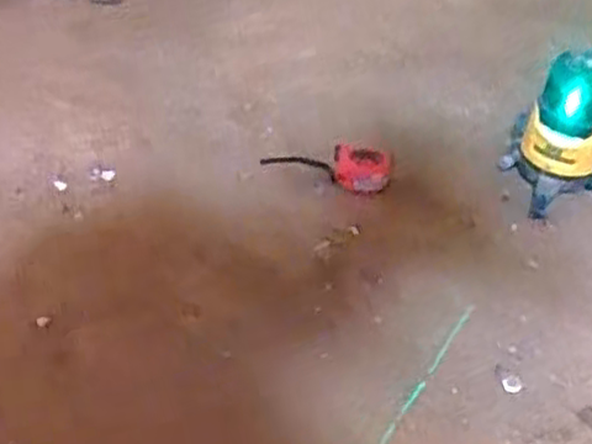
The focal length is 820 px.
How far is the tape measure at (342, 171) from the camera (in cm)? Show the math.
Edge pixels: (260, 158), (390, 182)
Physical size ≈ 15.1 cm
Apparent size = √((390 − 260)² + (182 − 158)²) = 132 px
Depth = focal length × physical size ÷ apparent size = 820 × 15.1 ÷ 132 = 93.8 cm
